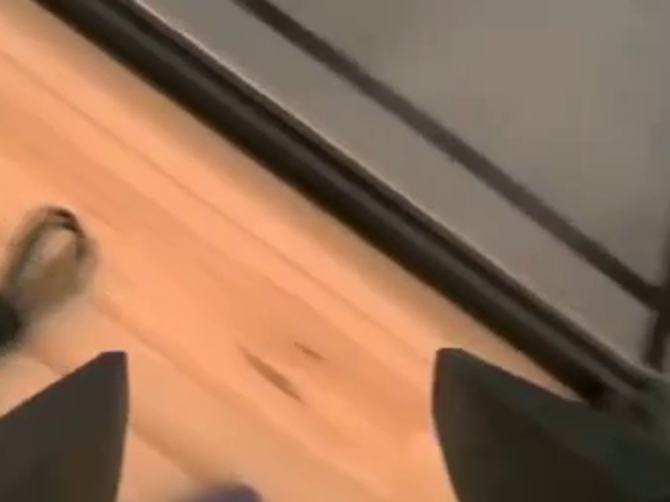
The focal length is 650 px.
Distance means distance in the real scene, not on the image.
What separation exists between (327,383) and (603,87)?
1.964 metres

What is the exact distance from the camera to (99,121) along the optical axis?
27.3cm

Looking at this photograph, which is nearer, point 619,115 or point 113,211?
point 113,211

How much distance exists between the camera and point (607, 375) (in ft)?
1.046

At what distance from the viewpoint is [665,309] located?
5.634 ft

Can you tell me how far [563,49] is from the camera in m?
2.005

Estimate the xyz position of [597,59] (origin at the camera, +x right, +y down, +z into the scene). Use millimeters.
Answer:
(750, -560, 2056)

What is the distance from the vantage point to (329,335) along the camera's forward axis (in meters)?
0.279

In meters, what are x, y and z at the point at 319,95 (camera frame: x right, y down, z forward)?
(-0.043, -0.359, 1.520)

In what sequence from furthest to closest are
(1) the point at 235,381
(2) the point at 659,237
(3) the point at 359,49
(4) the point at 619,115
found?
1. (4) the point at 619,115
2. (2) the point at 659,237
3. (3) the point at 359,49
4. (1) the point at 235,381

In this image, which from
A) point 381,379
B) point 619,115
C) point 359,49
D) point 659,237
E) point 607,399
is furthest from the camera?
point 619,115

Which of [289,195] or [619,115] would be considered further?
[619,115]

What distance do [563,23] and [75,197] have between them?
2.065m

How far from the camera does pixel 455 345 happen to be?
1.005ft

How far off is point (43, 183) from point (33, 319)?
0.060 metres

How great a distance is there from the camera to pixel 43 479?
0.063 meters

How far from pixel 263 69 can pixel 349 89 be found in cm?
21.6

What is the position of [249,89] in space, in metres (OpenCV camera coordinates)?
(-0.040, -0.074, 0.295)

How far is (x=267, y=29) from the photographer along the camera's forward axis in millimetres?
1539

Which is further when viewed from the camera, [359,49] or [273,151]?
[359,49]

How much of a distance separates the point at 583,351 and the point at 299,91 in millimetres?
1266

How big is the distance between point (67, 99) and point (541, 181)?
158.1 cm

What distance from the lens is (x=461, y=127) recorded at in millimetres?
1684
